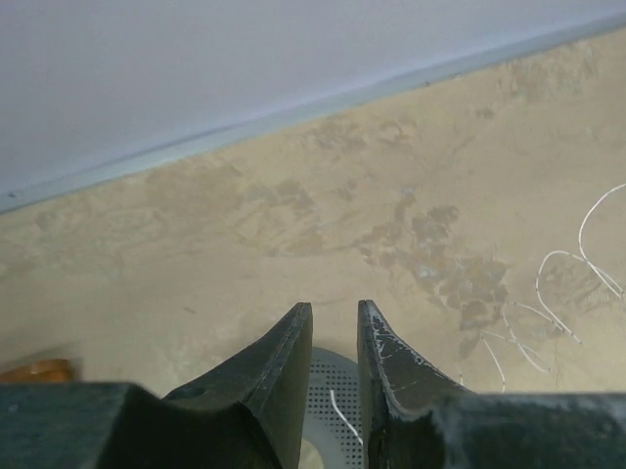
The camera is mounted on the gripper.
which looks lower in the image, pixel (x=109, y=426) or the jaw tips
pixel (x=109, y=426)
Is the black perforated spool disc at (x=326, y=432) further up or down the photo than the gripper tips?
down
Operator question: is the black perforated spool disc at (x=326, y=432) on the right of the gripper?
no
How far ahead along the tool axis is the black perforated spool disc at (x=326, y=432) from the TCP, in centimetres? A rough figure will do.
3 cm
